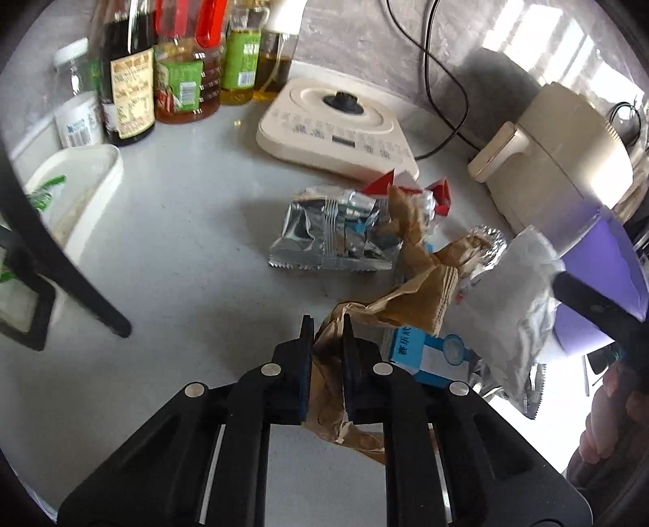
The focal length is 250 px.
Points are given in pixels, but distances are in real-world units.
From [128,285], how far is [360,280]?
0.159m

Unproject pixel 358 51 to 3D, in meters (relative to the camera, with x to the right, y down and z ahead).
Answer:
(0.055, -0.326, 0.285)

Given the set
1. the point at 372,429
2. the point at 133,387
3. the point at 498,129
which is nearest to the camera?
the point at 133,387

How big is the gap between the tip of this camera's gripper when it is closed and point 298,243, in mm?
51

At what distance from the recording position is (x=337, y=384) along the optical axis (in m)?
0.104

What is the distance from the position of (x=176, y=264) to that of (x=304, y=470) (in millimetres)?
145

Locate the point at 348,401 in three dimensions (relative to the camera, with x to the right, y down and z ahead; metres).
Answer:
(0.008, 0.046, 0.072)

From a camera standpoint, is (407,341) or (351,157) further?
(351,157)

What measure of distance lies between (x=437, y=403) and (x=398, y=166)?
0.721 ft

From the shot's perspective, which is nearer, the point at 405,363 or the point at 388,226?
the point at 405,363

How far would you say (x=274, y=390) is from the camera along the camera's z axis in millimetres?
72

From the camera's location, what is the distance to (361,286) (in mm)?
174

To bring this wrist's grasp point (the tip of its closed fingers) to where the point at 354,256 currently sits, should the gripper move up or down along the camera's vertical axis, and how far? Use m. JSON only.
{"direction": "up", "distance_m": 0.037}

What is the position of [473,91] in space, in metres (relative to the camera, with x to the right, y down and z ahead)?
(0.266, -0.299, 0.306)

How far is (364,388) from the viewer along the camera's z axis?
73 mm

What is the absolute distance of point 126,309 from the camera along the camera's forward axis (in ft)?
0.374

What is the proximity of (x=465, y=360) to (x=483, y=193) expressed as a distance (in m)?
0.322

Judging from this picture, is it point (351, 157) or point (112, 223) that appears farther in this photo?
point (351, 157)

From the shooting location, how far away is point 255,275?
15.5 centimetres

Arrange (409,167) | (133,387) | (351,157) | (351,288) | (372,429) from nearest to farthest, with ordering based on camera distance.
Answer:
(133,387), (372,429), (351,288), (351,157), (409,167)

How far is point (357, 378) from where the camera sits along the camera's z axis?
0.247ft

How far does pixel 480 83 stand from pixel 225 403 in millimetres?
520

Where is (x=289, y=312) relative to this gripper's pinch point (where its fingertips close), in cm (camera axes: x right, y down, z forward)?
(-2.0, -0.3, 1.7)

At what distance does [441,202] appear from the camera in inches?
9.41

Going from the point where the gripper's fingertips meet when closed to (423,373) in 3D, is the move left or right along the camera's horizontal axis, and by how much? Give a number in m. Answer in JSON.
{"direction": "right", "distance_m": 0.059}

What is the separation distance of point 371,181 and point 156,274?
0.194 metres

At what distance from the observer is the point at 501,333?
124 mm
